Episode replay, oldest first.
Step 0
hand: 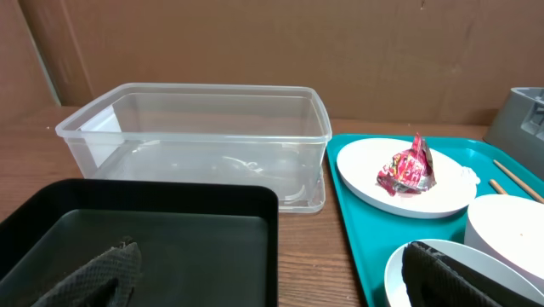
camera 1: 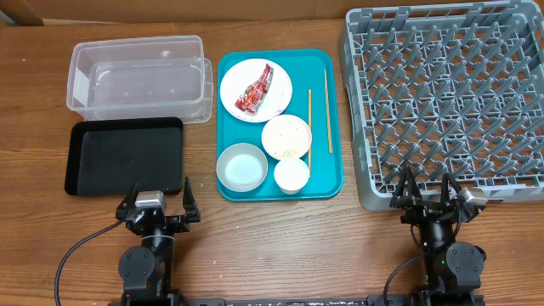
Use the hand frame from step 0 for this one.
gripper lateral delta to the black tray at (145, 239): left by 14cm
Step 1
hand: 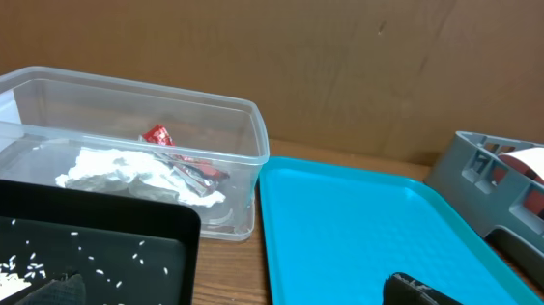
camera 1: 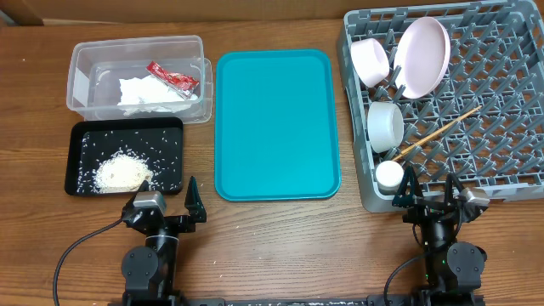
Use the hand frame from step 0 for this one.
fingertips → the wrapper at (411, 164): 32cm
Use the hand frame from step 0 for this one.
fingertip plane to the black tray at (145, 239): 16cm
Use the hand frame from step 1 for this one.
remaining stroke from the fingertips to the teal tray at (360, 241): 25cm
